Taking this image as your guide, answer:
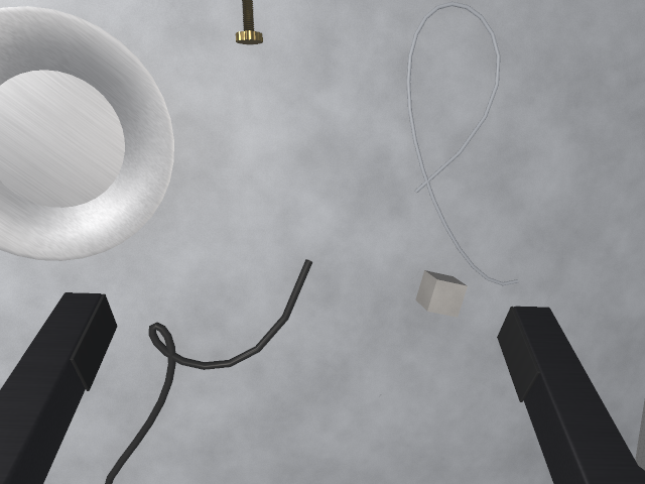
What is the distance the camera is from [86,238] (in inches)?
13.38

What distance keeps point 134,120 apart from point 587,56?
363mm

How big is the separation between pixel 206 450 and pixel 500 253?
0.311 metres

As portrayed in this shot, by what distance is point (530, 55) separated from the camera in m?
0.377

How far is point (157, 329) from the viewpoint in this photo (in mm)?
371

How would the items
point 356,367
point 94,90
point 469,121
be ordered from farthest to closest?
1. point 356,367
2. point 469,121
3. point 94,90

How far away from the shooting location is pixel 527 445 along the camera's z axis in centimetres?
46.1

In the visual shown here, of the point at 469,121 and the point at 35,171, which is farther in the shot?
the point at 469,121

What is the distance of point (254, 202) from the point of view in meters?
0.368

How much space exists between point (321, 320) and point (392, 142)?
15.9 cm

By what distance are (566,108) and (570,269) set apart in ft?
0.471

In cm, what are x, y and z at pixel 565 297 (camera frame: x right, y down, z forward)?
(22.6, 5.2, 43.1)

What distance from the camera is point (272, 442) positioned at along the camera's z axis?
16.36 inches

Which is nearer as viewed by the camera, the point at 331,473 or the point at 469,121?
the point at 469,121

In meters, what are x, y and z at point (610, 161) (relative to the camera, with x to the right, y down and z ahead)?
(0.253, -0.070, 0.408)

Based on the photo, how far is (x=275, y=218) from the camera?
373 millimetres

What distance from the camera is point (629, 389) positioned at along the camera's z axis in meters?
0.466

